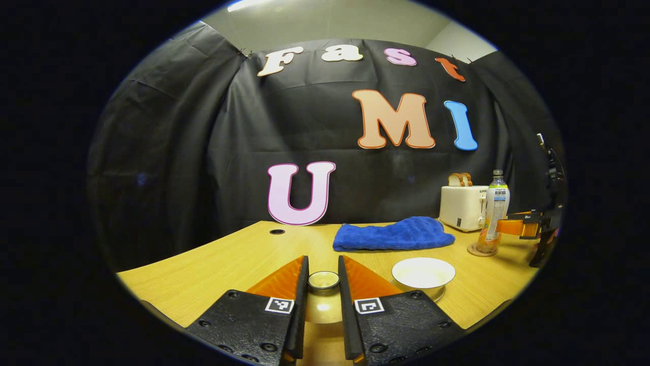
The teacup lid at pixel (324,279) is how far from the camera? Roughly is fine.
11 centimeters.
Kindly provide the distance between the teacup lid at pixel (324,279) and the point at (205,150). Roughly is fine.
74 centimeters.
Is the distance from the camera to the point at (278,236) smaller than the distance from the camera to the point at (263,74)?
Yes.
